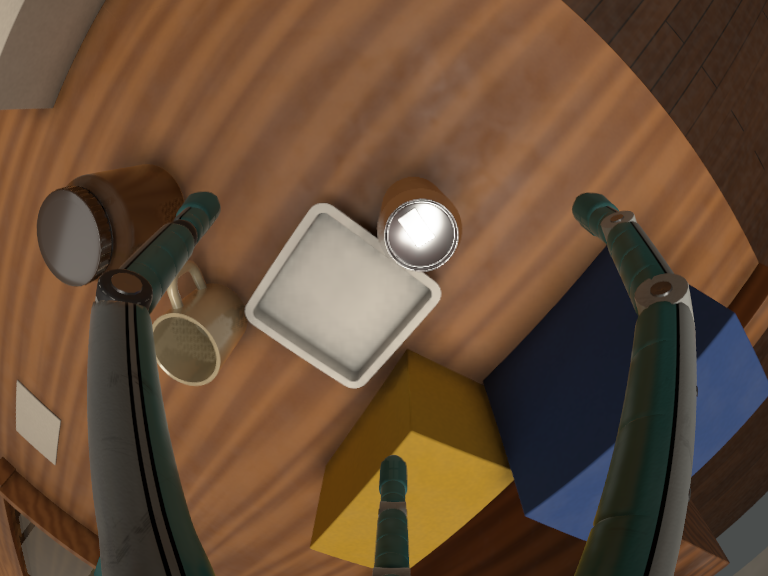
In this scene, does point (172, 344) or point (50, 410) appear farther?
point (50, 410)

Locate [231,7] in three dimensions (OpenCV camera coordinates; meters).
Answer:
(-0.154, -0.283, 0.309)

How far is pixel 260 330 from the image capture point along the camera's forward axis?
1.422ft

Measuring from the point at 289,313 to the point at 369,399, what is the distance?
0.467 ft

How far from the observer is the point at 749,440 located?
1.739m

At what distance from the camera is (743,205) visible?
4.043 feet

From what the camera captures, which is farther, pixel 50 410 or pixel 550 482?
pixel 50 410

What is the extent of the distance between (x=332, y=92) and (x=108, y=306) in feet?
1.087

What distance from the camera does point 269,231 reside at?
1.289ft

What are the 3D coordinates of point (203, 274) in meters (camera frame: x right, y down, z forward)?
(-0.202, -0.015, 0.411)

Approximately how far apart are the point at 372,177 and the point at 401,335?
16.0 cm

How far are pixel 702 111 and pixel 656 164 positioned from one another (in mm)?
1364

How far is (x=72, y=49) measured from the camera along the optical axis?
0.303 metres

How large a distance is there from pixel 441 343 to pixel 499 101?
262 mm

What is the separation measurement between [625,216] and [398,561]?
152 mm

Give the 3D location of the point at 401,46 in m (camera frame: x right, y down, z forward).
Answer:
(0.016, -0.227, 0.325)

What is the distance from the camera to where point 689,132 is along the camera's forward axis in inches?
45.36

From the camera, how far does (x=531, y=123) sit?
0.347m

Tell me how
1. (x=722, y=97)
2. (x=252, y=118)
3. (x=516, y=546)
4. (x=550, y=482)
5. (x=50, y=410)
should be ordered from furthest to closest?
(x=722, y=97) > (x=50, y=410) > (x=516, y=546) > (x=252, y=118) > (x=550, y=482)

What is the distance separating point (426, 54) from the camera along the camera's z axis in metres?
0.328

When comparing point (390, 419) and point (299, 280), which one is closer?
point (390, 419)

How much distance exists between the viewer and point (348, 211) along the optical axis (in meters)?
0.384

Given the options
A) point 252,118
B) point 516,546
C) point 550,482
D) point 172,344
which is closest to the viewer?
point 550,482
